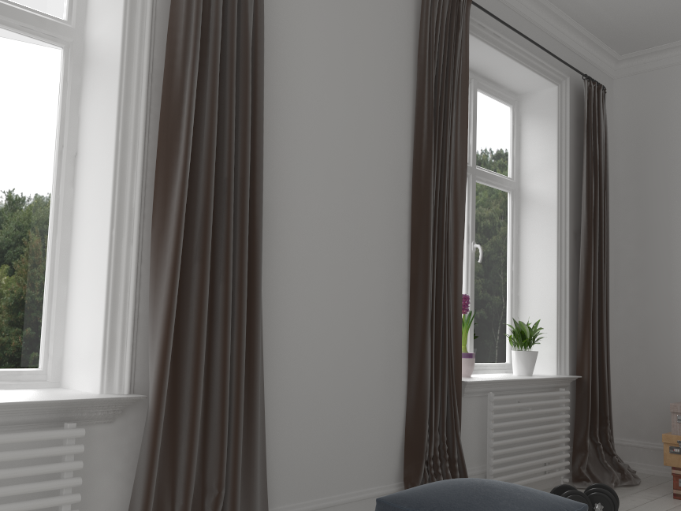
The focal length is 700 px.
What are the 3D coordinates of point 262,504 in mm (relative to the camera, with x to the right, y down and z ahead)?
(-290, 921, 2569)

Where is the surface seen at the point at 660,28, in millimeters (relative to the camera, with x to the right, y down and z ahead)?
(2165, -1534, 4768)

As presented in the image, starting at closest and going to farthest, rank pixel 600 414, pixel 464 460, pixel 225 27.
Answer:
pixel 225 27 → pixel 464 460 → pixel 600 414

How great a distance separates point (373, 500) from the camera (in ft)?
10.3

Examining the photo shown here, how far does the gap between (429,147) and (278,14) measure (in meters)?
1.01

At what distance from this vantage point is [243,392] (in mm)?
2400

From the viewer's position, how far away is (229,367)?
93.7 inches

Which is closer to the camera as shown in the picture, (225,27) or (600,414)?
(225,27)

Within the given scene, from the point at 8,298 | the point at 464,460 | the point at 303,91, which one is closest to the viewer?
the point at 8,298

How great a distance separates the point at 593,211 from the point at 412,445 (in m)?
2.31

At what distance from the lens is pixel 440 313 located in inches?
136

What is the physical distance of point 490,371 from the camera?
448cm

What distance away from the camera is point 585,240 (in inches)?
183

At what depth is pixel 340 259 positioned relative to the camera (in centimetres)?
307

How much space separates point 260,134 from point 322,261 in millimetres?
644

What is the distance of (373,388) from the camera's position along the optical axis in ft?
10.4

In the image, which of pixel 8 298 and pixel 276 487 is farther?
pixel 276 487

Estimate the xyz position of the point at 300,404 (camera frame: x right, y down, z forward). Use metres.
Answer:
(-0.16, 0.61, 2.85)

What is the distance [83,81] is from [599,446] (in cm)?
374

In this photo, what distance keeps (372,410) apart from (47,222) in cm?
159

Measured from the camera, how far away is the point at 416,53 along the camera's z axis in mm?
3550

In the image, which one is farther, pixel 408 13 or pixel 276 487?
pixel 408 13

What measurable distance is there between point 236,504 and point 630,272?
148 inches
